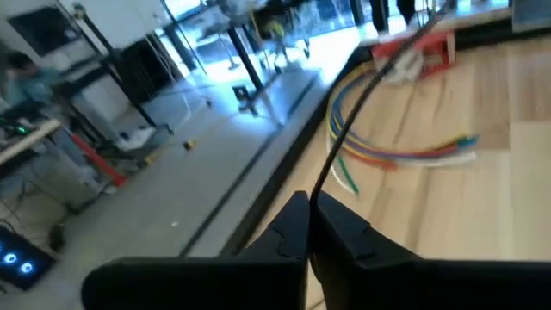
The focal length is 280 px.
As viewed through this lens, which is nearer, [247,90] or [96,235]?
[96,235]

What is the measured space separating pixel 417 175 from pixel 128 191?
2.694 metres

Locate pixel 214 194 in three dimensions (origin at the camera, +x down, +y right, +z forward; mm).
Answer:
(257, -444, 1961)

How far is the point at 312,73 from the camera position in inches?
116.43

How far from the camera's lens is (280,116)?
8.117 feet

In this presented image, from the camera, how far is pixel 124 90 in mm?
3111

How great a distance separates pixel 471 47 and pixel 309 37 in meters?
3.321

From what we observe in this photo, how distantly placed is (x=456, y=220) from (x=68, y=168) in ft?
10.866

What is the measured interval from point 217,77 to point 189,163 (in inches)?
82.79

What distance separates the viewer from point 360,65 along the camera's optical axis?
62.1cm

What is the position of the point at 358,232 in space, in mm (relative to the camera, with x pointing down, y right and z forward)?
(19, 20, 68)

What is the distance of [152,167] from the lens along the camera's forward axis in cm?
273.7

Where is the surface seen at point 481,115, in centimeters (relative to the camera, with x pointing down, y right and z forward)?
(-5.7, 28.0, 37.8)

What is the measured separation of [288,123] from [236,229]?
6.514ft

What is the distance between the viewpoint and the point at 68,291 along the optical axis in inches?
69.64

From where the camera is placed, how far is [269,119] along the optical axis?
252.8 cm

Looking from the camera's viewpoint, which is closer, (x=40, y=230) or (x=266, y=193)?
(x=266, y=193)

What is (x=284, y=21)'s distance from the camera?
3.233m

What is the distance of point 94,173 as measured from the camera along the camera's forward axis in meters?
2.878

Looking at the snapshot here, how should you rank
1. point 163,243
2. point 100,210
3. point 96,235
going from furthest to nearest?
point 100,210 > point 96,235 > point 163,243

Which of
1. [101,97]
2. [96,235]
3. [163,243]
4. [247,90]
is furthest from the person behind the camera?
[101,97]

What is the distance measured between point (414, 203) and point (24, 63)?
3.430 meters
